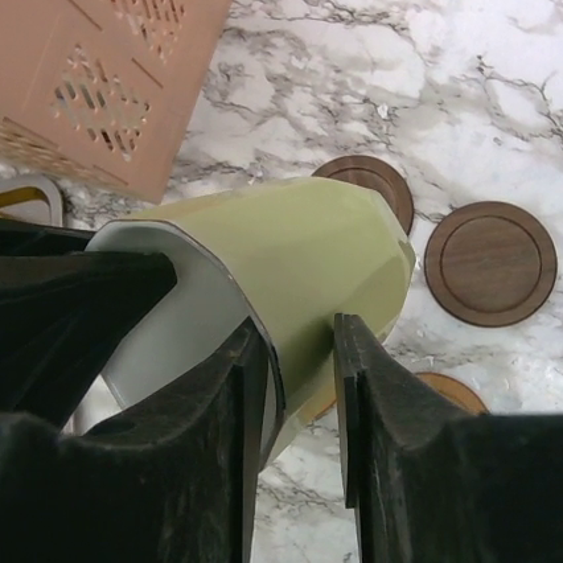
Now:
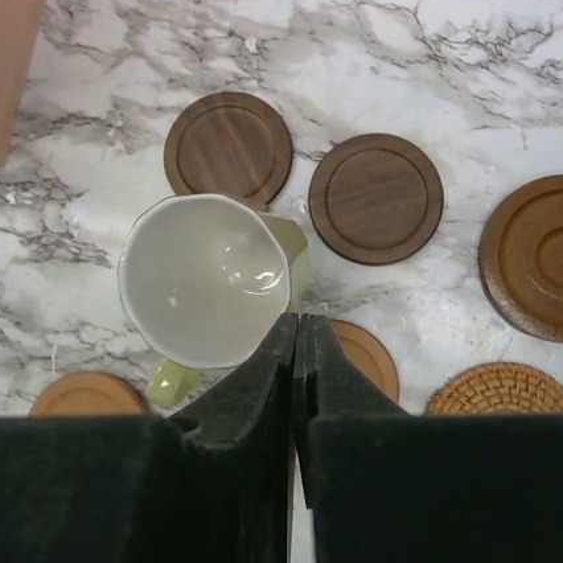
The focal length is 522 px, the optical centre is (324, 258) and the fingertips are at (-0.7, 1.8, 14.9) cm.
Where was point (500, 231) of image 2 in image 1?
out of view
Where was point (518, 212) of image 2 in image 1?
out of view
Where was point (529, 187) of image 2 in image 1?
out of view
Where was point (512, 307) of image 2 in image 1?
out of view
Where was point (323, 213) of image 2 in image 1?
[437, 272]
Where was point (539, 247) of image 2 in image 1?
out of view
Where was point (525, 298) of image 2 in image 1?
out of view
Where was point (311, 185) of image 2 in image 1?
[428, 245]
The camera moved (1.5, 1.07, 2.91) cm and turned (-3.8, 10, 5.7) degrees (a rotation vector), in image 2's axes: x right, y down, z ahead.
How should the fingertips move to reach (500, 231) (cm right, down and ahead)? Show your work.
In image 1: out of view, so can't triangulate
Estimated depth: about 33.7 cm
Right of the camera = (x - centre x) * depth / focal length = (500 - 324) * 33.7 / 522 = 11.4 cm
Down from the camera = (y - centre y) * depth / focal length = (231 - 258) * 33.7 / 522 = -1.7 cm
Offset = (right, down, depth) - fingertips = (11.4, -1.7, 33.7) - (-0.7, 1.8, 14.9) = (12.1, -3.5, 18.8) cm
Between the fingers? no
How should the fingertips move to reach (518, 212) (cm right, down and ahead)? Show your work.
In image 1: out of view, so can't triangulate
Estimated depth: about 33.8 cm
Right of the camera = (x - centre x) * depth / focal length = (518 - 324) * 33.8 / 522 = 12.6 cm
Down from the camera = (y - centre y) * depth / focal length = (212 - 258) * 33.8 / 522 = -3.0 cm
Offset = (right, down, depth) - fingertips = (12.6, -3.0, 33.8) - (-0.7, 1.8, 14.9) = (13.3, -4.8, 18.9) cm
Between the fingers? no
